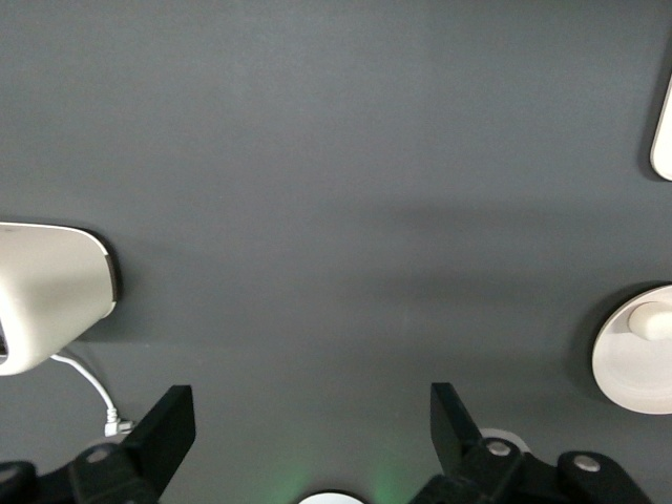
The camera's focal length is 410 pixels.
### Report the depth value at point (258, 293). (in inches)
around 21.8 inches

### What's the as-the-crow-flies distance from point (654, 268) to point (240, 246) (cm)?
around 52.7 centimeters

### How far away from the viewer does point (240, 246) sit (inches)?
around 20.9 inches

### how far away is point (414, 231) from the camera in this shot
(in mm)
around 511 millimeters

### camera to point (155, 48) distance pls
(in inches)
around 17.9 inches

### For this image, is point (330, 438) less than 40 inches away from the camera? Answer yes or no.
yes

